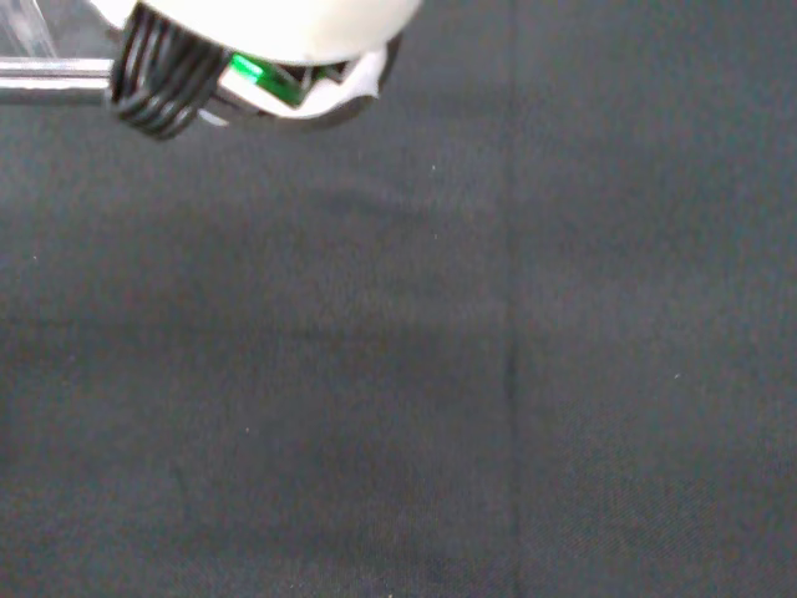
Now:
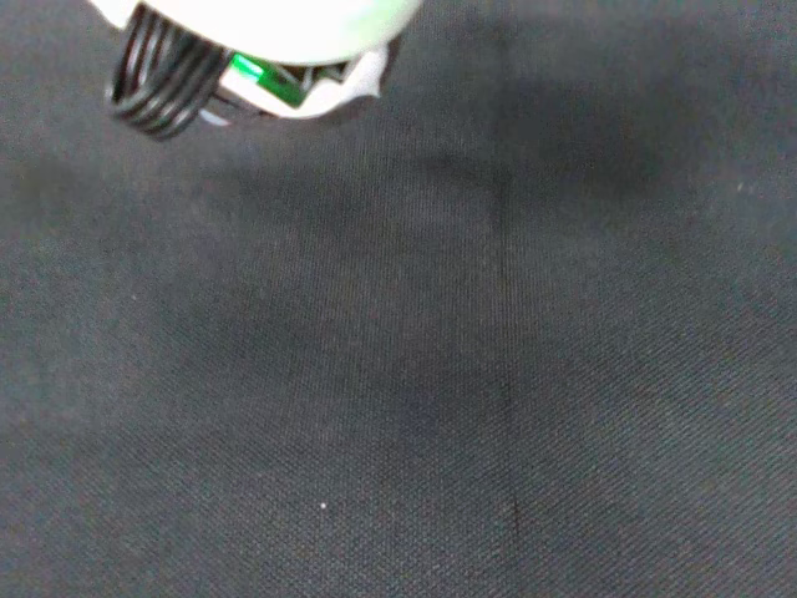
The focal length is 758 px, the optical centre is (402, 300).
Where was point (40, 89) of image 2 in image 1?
[165, 254]
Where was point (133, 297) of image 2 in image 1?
[246, 429]
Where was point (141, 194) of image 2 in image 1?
[248, 348]
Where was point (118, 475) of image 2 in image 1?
[242, 565]
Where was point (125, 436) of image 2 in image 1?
[245, 537]
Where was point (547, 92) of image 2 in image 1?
[543, 289]
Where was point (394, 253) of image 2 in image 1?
[433, 407]
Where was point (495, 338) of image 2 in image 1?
[504, 477]
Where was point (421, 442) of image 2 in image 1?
[453, 552]
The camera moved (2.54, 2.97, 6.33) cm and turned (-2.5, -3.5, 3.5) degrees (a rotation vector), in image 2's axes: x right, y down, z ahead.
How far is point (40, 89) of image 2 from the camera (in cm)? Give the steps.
Match in image 1: (165, 254)
Lens distortion: small
Corrected for the turn = (165, 254) rotated by (2.5, 3.5, -3.5) degrees = (211, 235)
Parallax in x = 211 - 40 = 171 px
Pixels from centre = 211 - 402 = -191 px
Depth = (focal length * move right - pixels from centre * move ahead) / parallax = (758 * 2.54 - (-191) * 6.33) / 171 = (1925.32 - (-1209.03)) / 171 = 3134.35 / 171 = 18.3 cm
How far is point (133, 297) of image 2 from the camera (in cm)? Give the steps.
Match in image 1: (246, 429)
Lens distortion: small
Corrected for the turn = (246, 429) rotated by (2.5, 3.5, -3.5) degrees = (302, 402)
Parallax in x = 302 - 133 = 169 px
Pixels from centre = 302 - 402 = -100 px
Depth = (focal length * move right - pixels from centre * move ahead) / parallax = (758 * 2.54 - (-100) * 6.33) / 169 = (1925.32 - (-633)) / 169 = 2558.32 / 169 = 15.1 cm
